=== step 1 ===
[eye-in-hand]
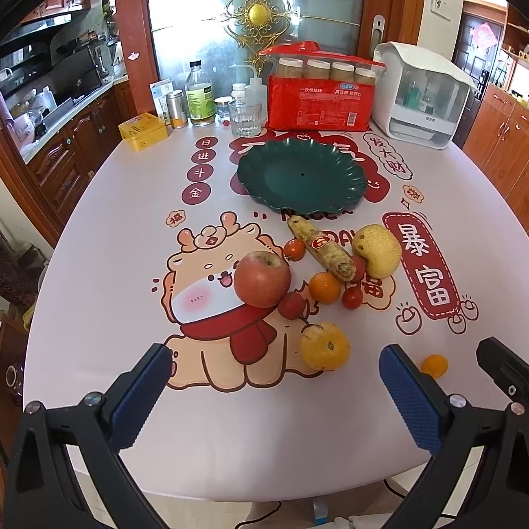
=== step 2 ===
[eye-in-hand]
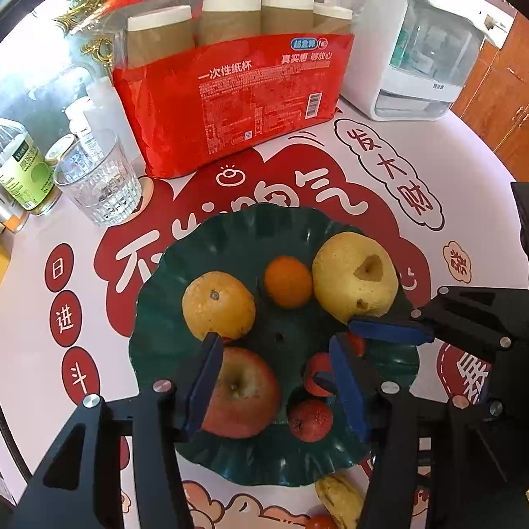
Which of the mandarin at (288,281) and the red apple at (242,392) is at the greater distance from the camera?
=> The mandarin
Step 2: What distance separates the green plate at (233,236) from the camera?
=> 216 mm
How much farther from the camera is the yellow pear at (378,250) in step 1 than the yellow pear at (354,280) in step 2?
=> 124 mm
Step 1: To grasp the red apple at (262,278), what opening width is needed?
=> 64 mm
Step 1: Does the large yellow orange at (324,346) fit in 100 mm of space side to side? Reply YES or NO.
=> YES
